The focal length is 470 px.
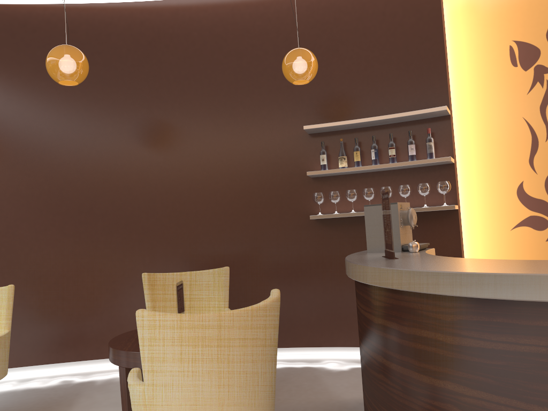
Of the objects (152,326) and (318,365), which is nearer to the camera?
(152,326)

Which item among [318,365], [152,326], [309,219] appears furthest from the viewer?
[309,219]

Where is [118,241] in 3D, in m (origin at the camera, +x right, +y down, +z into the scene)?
(-1.61, 0.37, 4.90)

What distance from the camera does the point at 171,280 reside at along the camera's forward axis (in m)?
4.12

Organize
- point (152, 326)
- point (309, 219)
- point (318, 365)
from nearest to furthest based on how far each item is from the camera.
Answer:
1. point (152, 326)
2. point (318, 365)
3. point (309, 219)

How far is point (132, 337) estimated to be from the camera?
3.07 meters

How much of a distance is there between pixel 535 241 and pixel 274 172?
2647 millimetres

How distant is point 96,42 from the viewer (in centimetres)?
498

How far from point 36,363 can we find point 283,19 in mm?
4286

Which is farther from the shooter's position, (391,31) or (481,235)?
(481,235)

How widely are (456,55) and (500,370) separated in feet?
13.3

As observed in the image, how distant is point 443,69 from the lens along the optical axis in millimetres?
4372

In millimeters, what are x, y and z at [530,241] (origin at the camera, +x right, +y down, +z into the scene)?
(2516, 354, 4653)

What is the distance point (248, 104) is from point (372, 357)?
3111 mm

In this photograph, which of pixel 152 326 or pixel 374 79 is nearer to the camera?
pixel 152 326

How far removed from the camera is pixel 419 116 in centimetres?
435

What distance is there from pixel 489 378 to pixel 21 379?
445 cm

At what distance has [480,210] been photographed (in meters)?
4.93

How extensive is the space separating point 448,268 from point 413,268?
15 centimetres

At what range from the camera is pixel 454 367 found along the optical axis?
6.58ft

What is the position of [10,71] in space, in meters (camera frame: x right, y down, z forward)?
(-2.69, -1.37, 4.86)

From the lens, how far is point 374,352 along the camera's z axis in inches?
101

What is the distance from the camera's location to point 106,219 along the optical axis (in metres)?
4.90
